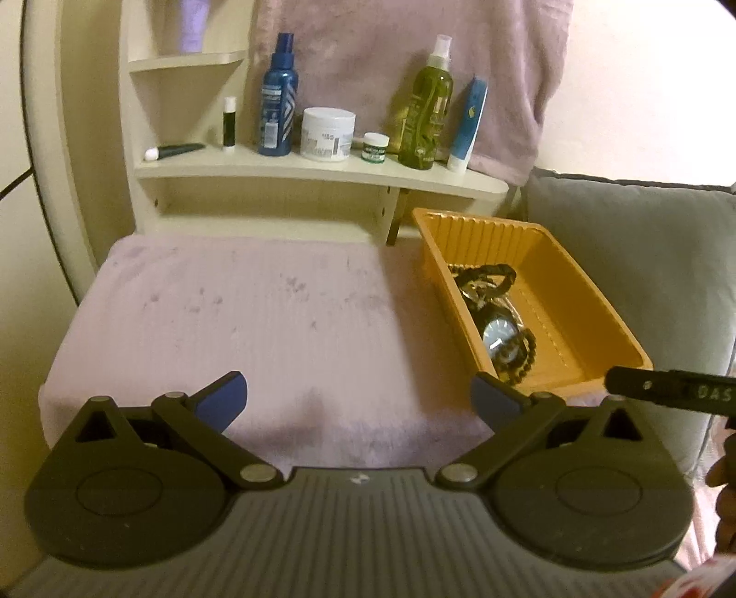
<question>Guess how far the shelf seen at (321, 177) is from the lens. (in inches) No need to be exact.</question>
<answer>That's 15 inches.</answer>
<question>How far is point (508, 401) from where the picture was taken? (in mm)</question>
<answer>Around 97 millimeters.</answer>
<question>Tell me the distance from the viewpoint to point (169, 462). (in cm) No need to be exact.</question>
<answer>6 centimeters.</answer>
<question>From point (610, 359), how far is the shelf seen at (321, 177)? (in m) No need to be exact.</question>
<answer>I get 0.38 meters.</answer>
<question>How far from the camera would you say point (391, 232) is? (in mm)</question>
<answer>The camera is 443 millimeters from point (391, 232).</answer>
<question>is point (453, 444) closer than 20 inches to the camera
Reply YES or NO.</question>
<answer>YES</answer>
